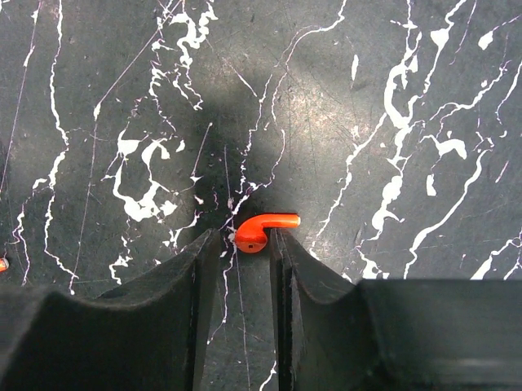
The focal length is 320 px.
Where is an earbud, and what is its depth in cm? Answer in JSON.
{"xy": [250, 236], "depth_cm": 15.3}
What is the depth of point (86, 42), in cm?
13.4
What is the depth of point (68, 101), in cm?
14.0
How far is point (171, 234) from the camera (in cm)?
15.9
